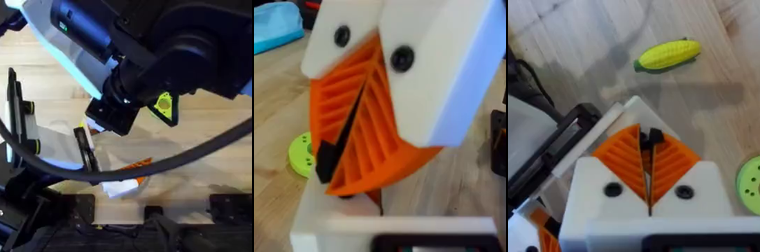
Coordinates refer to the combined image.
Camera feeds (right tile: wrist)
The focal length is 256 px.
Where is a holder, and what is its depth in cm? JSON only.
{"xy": [629, 110], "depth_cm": 19.7}
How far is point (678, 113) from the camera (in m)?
0.37
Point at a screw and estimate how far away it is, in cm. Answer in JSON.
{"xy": [655, 136], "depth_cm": 18.0}
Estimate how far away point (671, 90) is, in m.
0.37
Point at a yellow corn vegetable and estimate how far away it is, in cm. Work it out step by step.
Location: (669, 54)
Endpoints: (634, 67), (701, 45)
Size in pixels = √((701 - 634)² + (67 - 45)²) = 71 px
Actual size ≈ 9.4 cm
Distance from the camera = focal length × actual size / size in pixels = 256 × 9.4 / 71 = 33.9 cm
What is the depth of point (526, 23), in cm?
36.8
